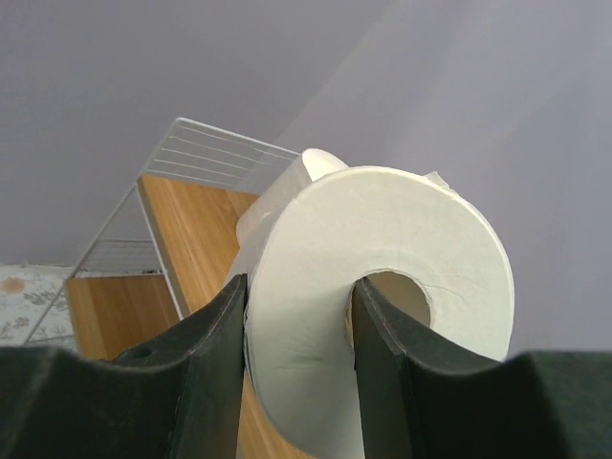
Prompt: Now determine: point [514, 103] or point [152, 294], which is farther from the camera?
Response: Point [152, 294]

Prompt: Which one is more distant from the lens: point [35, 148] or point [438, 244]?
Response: Point [35, 148]

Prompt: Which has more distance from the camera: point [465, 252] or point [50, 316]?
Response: Point [50, 316]

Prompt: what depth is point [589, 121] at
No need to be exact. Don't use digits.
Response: Thirty-two centimetres

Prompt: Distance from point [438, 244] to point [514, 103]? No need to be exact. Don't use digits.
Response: Thirty centimetres

